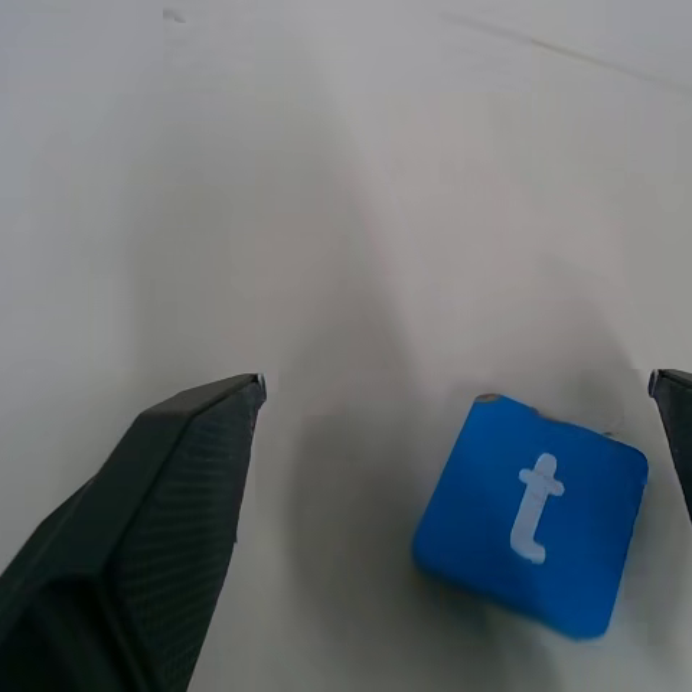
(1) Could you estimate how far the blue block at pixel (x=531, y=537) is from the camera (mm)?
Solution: Around 90 mm.
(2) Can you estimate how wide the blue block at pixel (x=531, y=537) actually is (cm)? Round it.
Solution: Around 3 cm.
